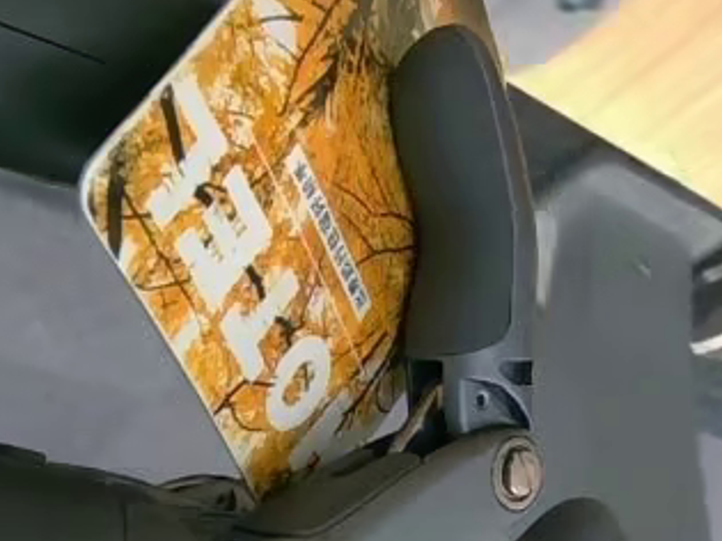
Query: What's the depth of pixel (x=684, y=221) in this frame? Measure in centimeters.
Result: 163.5 cm
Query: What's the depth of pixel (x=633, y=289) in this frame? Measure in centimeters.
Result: 151.2 cm
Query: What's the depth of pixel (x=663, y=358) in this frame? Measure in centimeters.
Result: 146.9 cm
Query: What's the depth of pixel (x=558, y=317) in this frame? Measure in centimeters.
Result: 142.1 cm
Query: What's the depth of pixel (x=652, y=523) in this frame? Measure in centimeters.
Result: 127.8 cm
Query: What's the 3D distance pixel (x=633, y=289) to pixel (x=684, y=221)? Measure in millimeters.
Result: 206 mm
